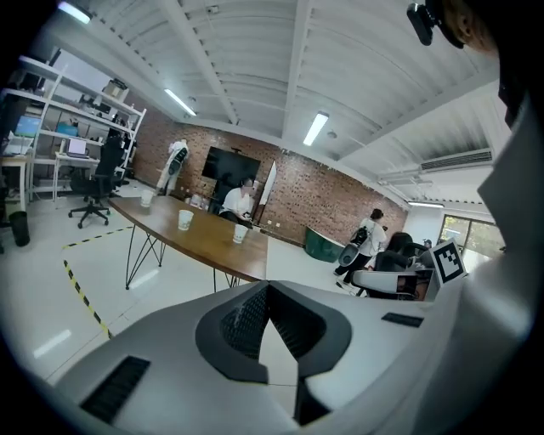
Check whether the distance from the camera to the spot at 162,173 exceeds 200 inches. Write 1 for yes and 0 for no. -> 0
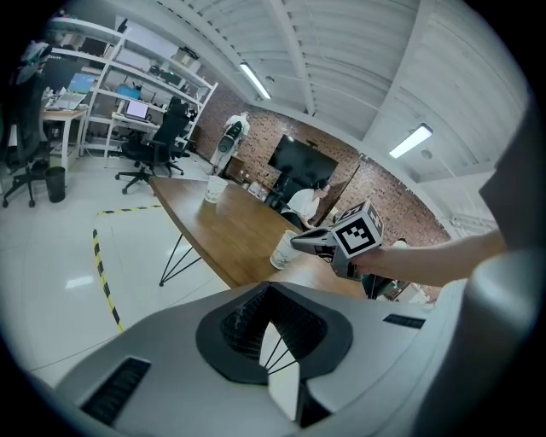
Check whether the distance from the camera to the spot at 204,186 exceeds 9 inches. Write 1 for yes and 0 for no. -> 1
